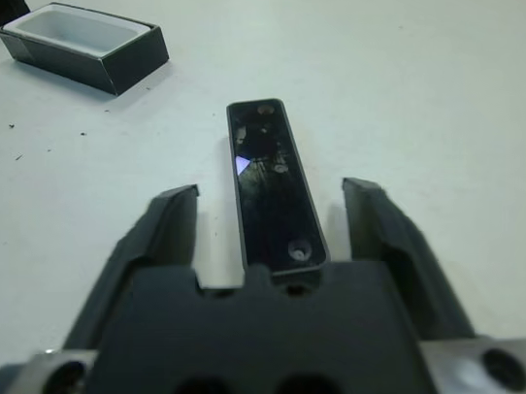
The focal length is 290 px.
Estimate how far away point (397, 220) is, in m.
0.08
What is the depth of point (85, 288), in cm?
10.0
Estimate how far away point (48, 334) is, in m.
0.09
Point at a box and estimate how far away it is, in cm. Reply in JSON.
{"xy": [74, 56], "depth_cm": 16.4}
